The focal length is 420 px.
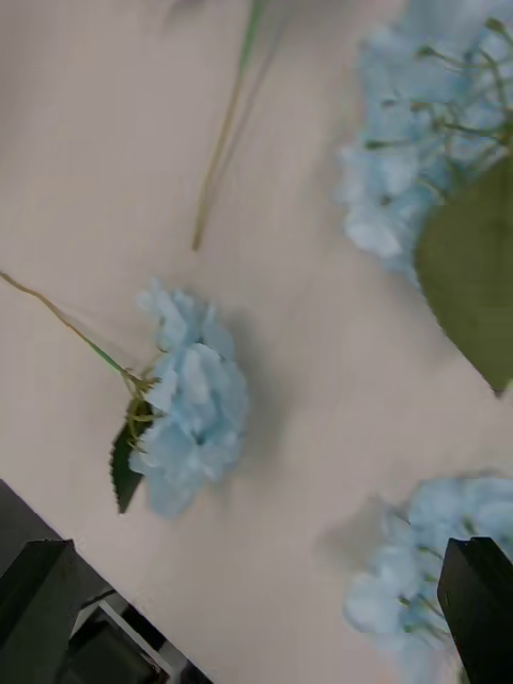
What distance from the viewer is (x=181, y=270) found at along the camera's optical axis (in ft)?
1.131

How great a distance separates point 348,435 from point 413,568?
0.303ft

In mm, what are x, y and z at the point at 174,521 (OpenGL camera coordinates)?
(-71, -165, -388)

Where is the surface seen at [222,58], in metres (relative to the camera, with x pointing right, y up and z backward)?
(-0.021, 0.208, -0.303)

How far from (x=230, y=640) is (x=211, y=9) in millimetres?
524

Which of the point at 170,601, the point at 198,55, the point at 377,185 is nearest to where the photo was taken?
the point at 377,185

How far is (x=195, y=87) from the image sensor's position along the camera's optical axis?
1.035 ft

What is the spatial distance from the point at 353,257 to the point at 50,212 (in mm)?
286

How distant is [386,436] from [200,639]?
28.1 cm

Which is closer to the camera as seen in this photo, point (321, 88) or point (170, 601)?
point (321, 88)

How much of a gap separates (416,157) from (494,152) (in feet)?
0.120

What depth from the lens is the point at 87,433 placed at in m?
0.417

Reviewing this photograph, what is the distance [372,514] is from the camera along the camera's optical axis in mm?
310

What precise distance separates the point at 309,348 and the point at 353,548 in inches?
6.23

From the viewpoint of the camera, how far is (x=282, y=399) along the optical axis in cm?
32.5

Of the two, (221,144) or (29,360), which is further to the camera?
(29,360)

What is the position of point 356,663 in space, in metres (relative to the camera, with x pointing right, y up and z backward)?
(0.085, -0.258, -0.335)

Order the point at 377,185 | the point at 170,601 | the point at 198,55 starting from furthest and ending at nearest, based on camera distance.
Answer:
the point at 170,601
the point at 198,55
the point at 377,185

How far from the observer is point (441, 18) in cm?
19.9

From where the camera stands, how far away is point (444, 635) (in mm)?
254

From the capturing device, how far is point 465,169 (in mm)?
215

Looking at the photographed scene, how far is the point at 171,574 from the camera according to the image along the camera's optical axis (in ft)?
1.314
